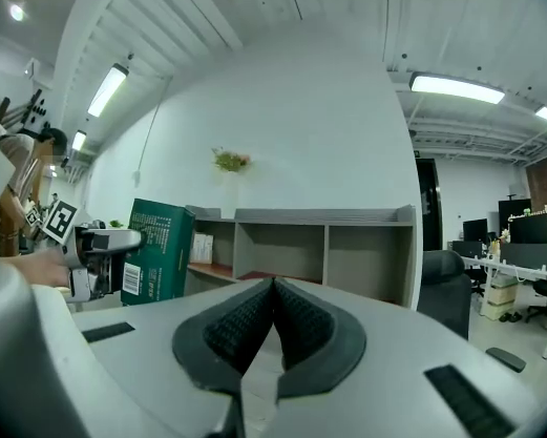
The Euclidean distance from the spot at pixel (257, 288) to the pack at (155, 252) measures 7 inches.
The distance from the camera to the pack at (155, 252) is 8 inches.
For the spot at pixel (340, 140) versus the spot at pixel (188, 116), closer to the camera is the spot at pixel (340, 140).
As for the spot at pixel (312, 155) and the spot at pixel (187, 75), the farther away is the spot at pixel (187, 75).
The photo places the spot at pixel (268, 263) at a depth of 25 inches.
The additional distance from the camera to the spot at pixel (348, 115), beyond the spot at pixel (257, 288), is 18 inches.
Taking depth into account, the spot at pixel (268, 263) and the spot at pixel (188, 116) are 46 inches apart.
